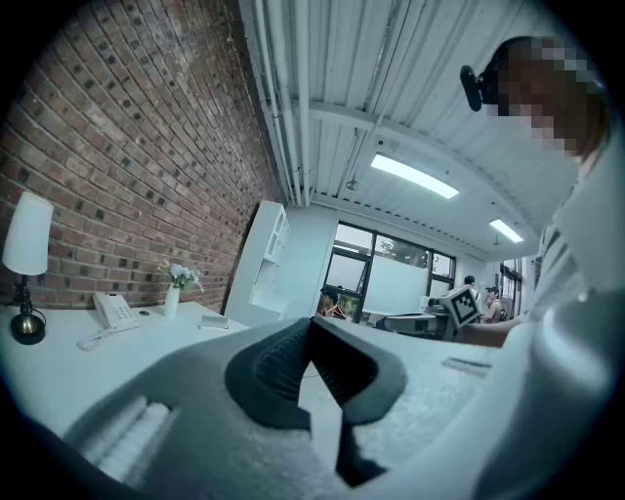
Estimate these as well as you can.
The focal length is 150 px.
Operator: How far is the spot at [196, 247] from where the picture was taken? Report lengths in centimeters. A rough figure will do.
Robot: It's about 94 cm away.
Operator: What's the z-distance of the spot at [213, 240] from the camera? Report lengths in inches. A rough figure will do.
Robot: The depth is 44 in.
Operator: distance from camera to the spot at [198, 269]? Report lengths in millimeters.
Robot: I'd say 999 mm.
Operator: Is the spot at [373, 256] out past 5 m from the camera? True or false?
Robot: false
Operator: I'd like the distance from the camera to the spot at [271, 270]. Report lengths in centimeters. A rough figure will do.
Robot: Maybe 219 cm.
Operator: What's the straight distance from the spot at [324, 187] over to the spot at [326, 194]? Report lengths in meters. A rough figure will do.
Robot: I'd say 0.27 m.
